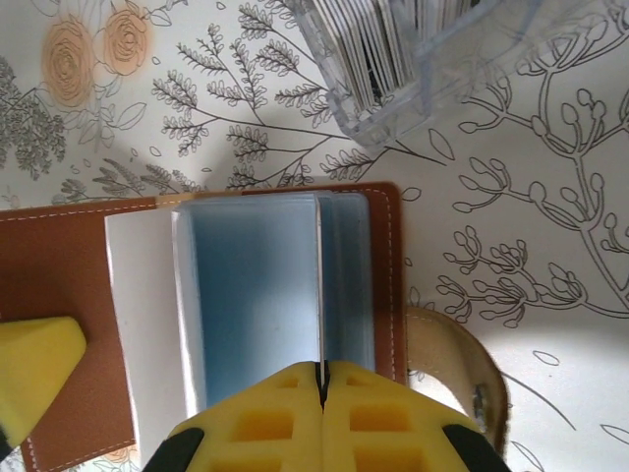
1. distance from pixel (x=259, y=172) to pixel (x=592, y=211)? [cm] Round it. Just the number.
11
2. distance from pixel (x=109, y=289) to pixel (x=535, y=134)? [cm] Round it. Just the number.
15
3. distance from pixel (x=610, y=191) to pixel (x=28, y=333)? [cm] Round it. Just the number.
18
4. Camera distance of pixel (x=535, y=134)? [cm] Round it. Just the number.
10
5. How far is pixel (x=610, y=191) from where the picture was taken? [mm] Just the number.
98
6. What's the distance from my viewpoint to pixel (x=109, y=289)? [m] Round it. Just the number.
0.14
